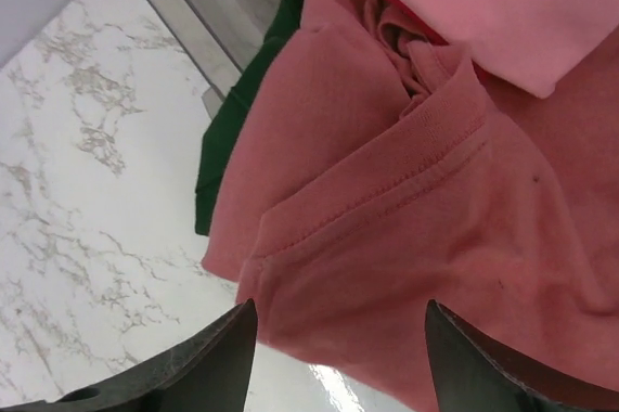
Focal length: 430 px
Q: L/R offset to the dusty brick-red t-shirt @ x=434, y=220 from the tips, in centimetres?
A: 3.6 right
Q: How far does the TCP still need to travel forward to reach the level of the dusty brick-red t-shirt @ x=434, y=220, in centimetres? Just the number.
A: 3.4
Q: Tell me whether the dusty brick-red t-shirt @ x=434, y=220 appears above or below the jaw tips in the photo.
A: above
